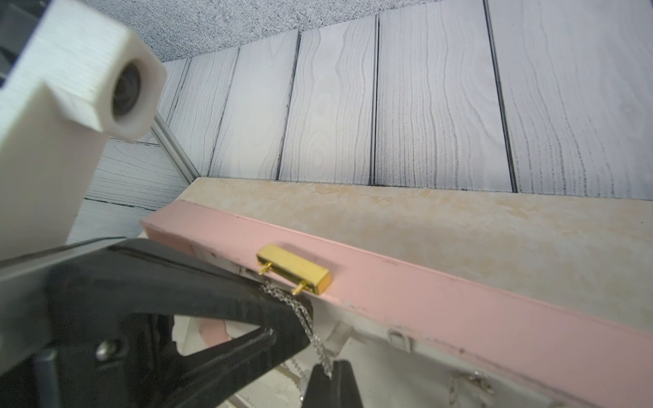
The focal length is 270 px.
Q1. Give the depth of the gold clasp at [294, 269] relative to the camera. Roughly is fine.
A1. 0.10 m.

Q2. Give me the range from the camera to the surface at [37, 370]. Roughly is fine.
A2. 0.06 m.

Q3. I'm checking: the surface at [438, 276] further than 0.053 m from the camera? Yes or no?
A3. Yes.

Q4. the depth at the surface at [5, 155]? Roughly is fine.
A4. 0.07 m.

